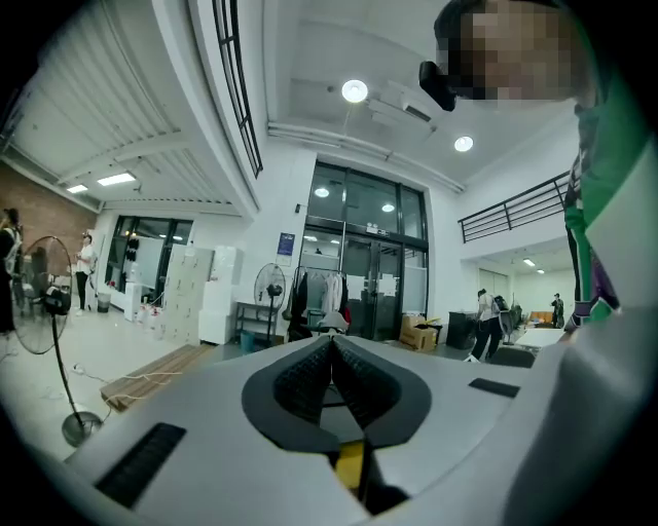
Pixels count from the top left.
**Question:** Please tell me the depth of pixel x=231, y=256 as seen from the camera.
**Answer:** 8.5 feet

**Question:** is pixel x=400, y=331 more distant from the lens than pixel x=250, y=254
Answer yes or no.
**Answer:** Yes

**Question:** Is pixel x=252, y=262 more in the foreground than pixel x=218, y=259? Answer yes or no.
**Answer:** No

**Question:** Checking: how far is pixel x=231, y=256 from pixel x=218, y=259?
**Answer:** 0.9 feet

**Question:** I'm wondering how far pixel x=358, y=166 is from pixel x=400, y=331.
**Answer:** 16.1 feet

